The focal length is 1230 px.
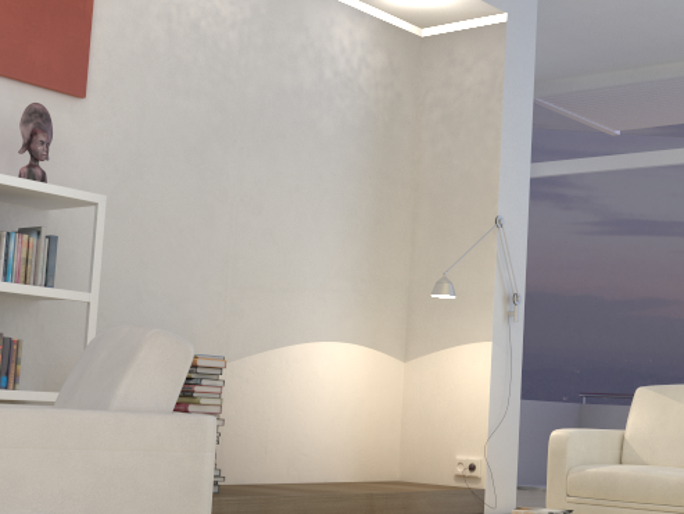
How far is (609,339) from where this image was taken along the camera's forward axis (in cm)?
1403

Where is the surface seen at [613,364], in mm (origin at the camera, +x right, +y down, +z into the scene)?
(3141, 1243, 13989)

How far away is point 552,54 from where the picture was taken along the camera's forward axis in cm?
1001

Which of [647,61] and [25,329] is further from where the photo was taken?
[647,61]

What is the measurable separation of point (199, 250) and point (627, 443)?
2.68 m

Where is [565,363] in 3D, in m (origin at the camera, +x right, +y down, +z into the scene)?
(2.58, 1.23, 14.02)

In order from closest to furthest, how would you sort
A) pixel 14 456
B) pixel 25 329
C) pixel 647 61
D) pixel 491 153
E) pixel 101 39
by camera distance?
pixel 14 456 → pixel 25 329 → pixel 101 39 → pixel 491 153 → pixel 647 61

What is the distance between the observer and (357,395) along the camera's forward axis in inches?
309

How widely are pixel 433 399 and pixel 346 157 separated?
1.66 m

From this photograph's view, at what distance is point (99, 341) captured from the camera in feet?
14.0

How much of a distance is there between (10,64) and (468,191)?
3.14 metres

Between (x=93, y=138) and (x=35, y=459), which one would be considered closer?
(x=35, y=459)

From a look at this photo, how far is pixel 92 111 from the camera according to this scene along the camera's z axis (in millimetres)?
6445

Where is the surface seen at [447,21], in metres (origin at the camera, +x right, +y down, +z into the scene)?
(0.71, -1.58, 8.27)

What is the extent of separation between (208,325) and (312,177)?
48.5 inches

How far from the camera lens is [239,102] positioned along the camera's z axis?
7195 mm

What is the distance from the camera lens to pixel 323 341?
7.64 m

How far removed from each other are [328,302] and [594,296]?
23.3ft

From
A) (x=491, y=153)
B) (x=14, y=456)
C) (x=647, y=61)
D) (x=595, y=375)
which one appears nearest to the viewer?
(x=14, y=456)

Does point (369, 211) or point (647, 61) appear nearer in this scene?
point (369, 211)

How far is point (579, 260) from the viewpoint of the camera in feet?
46.4

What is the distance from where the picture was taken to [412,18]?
828 cm

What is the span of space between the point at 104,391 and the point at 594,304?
10.8m
